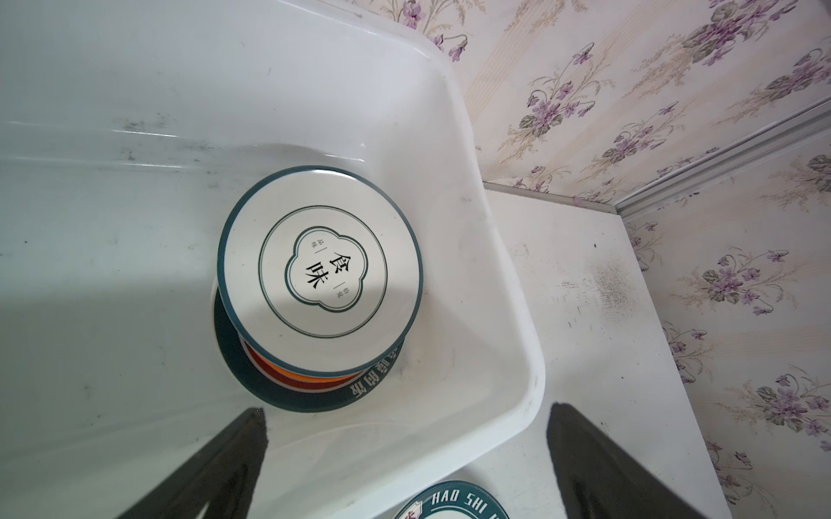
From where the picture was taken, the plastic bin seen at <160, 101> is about 244 millimeters away.
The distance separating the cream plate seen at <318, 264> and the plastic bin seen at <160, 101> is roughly 181 millimeters.
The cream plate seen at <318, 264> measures 179 millimeters across.
